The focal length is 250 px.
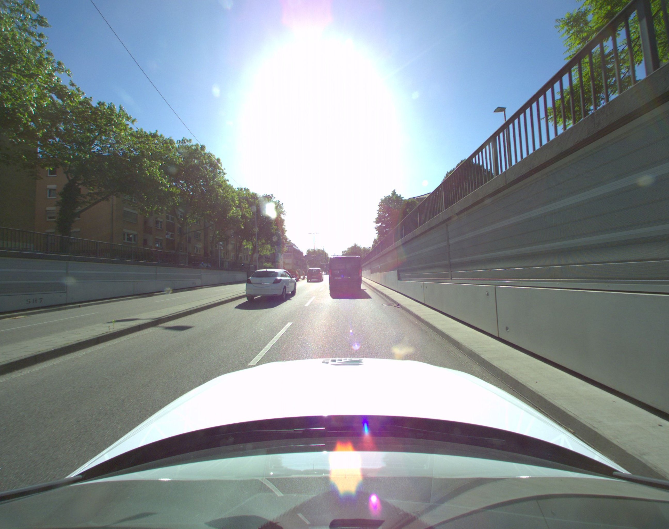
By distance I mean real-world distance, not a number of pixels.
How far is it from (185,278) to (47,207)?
2539 centimetres

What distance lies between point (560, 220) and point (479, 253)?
1924mm

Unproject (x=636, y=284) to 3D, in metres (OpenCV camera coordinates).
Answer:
(2.79, 0.20, 2.35)

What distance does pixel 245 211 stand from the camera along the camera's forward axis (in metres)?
39.3

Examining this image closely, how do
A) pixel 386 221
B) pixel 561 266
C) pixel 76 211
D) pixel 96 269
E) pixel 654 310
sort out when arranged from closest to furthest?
pixel 654 310
pixel 561 266
pixel 96 269
pixel 76 211
pixel 386 221

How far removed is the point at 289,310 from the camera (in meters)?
8.77

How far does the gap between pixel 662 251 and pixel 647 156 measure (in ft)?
2.76

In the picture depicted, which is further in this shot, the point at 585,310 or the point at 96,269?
the point at 96,269

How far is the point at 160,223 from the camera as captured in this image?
38564 mm

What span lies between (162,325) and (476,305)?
24.9 feet

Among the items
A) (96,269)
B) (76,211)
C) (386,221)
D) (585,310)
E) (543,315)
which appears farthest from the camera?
(386,221)

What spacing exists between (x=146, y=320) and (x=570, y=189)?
896 cm

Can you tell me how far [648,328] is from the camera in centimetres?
223

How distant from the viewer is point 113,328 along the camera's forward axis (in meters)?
5.59

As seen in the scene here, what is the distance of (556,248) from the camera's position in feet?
10.6

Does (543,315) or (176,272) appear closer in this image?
(543,315)

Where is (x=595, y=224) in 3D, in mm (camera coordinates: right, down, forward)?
(2778, -408, 2716)

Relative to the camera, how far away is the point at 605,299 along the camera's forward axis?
260 centimetres

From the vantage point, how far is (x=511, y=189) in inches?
157

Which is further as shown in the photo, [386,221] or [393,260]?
[386,221]

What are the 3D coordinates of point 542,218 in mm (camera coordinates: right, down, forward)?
(2789, -604, 3428)

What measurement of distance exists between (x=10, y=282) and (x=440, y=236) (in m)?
17.2

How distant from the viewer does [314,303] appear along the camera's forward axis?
1044cm
